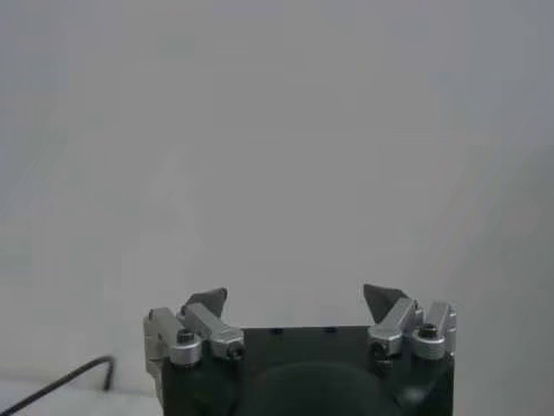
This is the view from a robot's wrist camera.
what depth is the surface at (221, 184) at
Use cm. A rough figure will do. 46
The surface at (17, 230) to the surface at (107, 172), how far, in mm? 139
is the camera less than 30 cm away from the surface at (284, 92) No.
